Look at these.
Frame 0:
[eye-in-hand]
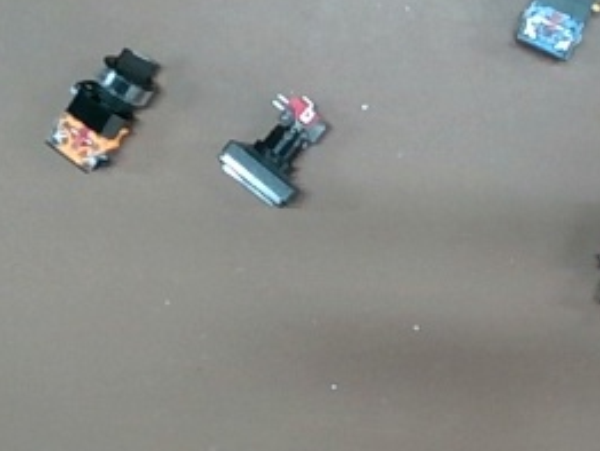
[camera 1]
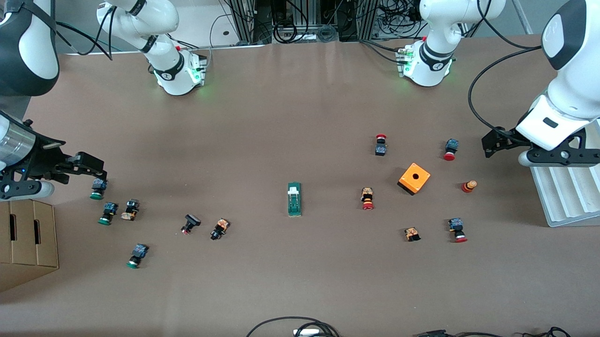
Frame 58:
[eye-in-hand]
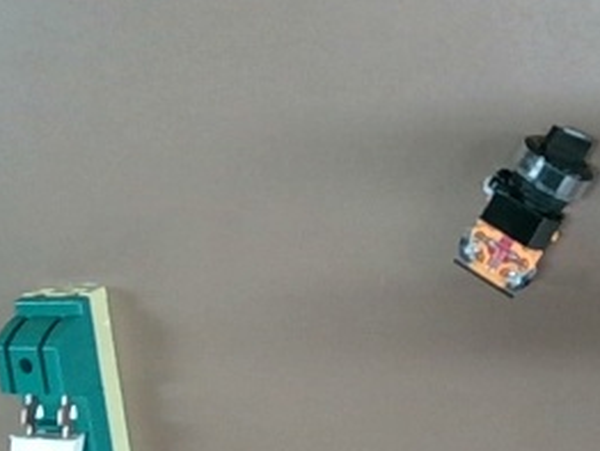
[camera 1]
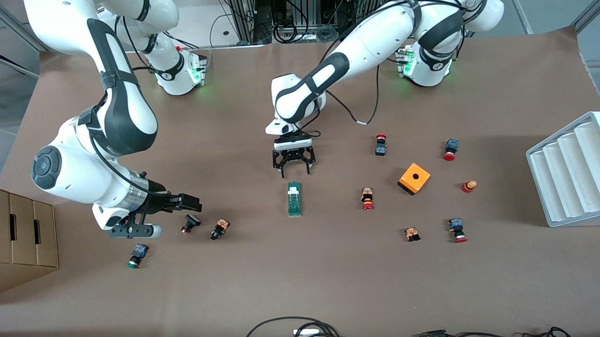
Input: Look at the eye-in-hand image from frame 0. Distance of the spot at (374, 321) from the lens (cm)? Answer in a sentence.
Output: The z-distance from the camera to the spot at (374, 321) is 57.3cm.
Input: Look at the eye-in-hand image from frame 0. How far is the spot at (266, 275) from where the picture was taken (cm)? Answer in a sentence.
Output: Measured from the camera, the spot at (266, 275) is 58.0cm away.
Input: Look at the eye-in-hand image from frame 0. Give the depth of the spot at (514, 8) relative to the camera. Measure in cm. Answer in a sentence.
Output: Judging by eye, the spot at (514, 8) is 52.7cm from the camera.
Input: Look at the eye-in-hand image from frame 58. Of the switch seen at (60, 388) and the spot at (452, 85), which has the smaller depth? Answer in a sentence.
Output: Depth-wise, of the switch seen at (60, 388) and the spot at (452, 85), the nearer is the spot at (452, 85).
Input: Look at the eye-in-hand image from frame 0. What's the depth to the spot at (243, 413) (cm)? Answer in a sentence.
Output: Along the camera's viewing axis, the spot at (243, 413) is 59.7cm out.
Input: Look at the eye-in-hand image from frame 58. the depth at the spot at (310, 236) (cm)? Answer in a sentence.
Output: Judging by eye, the spot at (310, 236) is 45.6cm from the camera.
